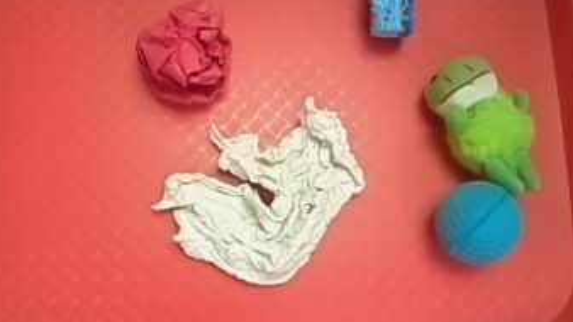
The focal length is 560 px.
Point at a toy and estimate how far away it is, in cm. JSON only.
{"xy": [485, 121], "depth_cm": 27.0}
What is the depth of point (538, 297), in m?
0.29
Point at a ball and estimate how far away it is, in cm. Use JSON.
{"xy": [478, 221], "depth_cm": 26.0}
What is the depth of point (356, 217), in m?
0.30
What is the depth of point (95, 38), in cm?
30.5
